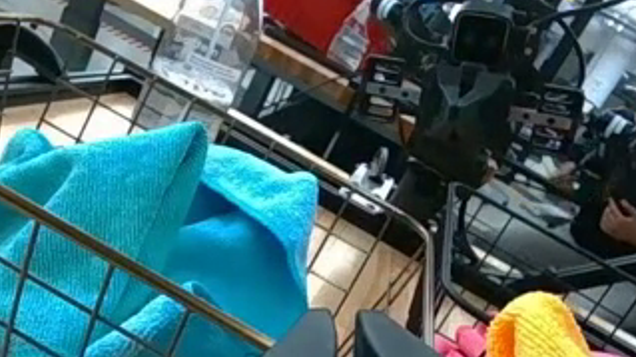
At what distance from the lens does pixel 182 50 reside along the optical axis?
1.894ft

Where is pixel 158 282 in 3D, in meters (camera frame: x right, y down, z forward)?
(-0.051, 0.033, 0.202)

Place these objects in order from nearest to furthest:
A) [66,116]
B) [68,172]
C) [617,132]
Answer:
[68,172], [66,116], [617,132]

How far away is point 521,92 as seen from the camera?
574 mm

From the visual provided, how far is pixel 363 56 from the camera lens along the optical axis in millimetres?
1951

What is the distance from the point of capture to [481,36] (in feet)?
1.858

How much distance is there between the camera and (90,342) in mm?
250

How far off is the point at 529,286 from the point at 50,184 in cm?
55.9

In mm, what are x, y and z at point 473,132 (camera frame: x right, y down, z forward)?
(124, -36, 529)

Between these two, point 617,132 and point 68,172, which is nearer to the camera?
point 68,172

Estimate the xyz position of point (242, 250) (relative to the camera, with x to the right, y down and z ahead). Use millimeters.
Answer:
(-39, 37, 331)

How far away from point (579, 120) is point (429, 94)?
12.5 cm

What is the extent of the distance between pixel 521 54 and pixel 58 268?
441 mm

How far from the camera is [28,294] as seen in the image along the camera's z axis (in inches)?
10.07

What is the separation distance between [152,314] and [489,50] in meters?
0.415

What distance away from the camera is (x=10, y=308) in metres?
0.238

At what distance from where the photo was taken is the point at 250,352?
26.5 centimetres

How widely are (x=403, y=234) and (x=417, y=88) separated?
0.210m

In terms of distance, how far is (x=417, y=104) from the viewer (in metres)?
0.578

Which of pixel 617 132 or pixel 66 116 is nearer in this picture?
pixel 66 116

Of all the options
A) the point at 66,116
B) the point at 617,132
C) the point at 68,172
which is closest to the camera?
the point at 68,172

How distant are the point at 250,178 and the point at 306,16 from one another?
1732 mm
